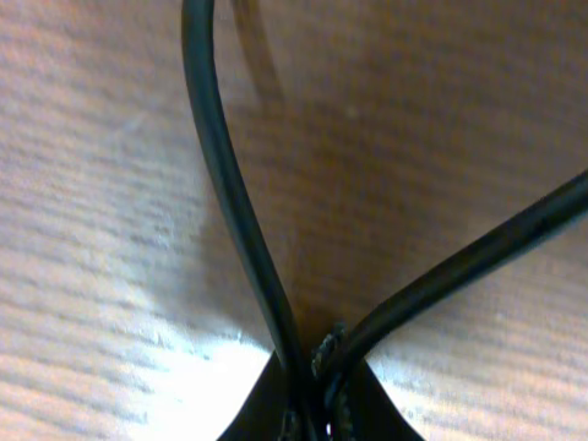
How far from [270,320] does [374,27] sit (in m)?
0.063

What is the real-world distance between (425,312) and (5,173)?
0.097 metres

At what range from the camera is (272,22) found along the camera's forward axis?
0.074 metres

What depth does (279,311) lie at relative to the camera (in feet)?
0.285

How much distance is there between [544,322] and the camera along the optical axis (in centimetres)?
9.1

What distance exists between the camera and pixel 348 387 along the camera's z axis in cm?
6.9

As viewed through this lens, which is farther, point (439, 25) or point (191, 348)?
point (191, 348)

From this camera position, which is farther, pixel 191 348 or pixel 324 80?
pixel 191 348

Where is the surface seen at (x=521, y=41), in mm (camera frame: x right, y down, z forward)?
(43, -34, 72)

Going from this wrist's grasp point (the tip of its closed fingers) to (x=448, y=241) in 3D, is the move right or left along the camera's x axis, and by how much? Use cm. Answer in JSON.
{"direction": "right", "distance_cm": 3.0}

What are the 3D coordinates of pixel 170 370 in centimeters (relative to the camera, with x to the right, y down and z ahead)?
(-3.1, 3.7, 10.1)

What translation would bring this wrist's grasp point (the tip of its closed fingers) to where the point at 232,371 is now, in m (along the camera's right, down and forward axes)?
(-0.019, 0.004, 0.005)

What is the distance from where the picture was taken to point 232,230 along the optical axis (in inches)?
3.34

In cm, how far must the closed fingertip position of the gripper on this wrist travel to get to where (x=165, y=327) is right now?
3.6

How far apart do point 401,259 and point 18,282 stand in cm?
8.8

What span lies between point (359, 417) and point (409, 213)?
0.042 m

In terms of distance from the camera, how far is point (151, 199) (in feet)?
0.284

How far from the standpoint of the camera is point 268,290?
8.6cm

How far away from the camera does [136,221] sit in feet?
0.289

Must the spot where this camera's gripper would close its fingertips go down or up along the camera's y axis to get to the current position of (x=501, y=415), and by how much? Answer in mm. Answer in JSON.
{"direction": "down", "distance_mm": 17}

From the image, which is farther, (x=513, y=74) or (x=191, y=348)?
(x=191, y=348)

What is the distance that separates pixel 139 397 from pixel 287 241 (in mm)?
58

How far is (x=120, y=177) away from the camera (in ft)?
0.279

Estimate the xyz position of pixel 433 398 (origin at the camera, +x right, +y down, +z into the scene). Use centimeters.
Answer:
(3.6, 4.6, 10.0)
